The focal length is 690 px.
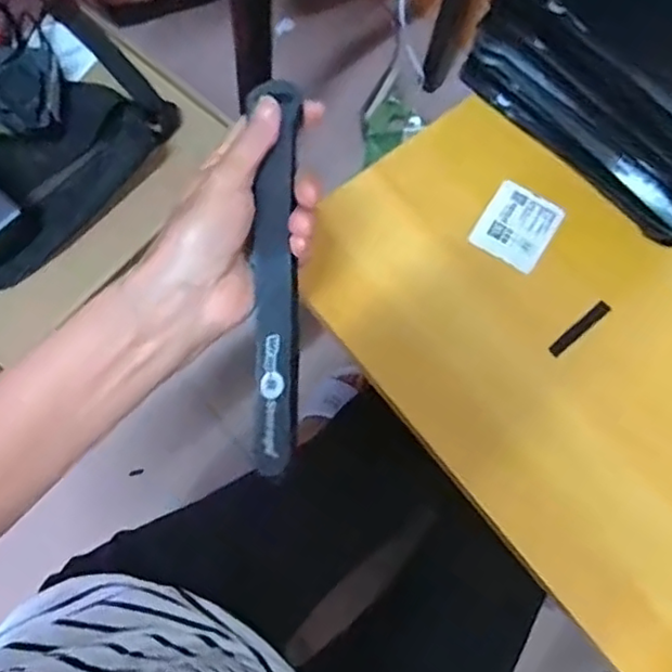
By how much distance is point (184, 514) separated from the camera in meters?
0.553

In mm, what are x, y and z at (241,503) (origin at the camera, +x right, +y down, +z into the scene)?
(-80, 139, 568)

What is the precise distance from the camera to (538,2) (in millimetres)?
456

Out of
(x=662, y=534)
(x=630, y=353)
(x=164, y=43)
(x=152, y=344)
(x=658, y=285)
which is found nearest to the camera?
(x=152, y=344)

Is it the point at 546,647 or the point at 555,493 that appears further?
the point at 546,647

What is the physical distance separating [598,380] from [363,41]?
830 millimetres

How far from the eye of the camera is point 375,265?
1.579 feet

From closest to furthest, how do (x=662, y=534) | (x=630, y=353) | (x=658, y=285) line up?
(x=662, y=534), (x=630, y=353), (x=658, y=285)

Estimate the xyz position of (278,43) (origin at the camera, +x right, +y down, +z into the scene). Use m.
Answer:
(-0.098, -0.488, 1.130)

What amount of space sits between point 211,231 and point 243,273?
0.096 feet

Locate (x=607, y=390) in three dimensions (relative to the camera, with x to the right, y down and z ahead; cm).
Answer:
(19.5, 3.9, 51.7)

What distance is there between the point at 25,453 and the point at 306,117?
0.220m

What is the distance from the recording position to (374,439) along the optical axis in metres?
0.588

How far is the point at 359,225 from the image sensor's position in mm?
485

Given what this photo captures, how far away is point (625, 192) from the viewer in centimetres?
49.8

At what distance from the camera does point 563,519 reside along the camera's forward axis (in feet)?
1.560

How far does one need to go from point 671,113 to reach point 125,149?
468mm

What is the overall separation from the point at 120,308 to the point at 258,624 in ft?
1.178

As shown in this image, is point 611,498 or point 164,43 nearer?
point 611,498

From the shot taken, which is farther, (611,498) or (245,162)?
(611,498)

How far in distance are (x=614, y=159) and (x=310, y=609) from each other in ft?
1.356

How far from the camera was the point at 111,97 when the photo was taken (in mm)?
659

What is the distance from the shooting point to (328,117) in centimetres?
120.9
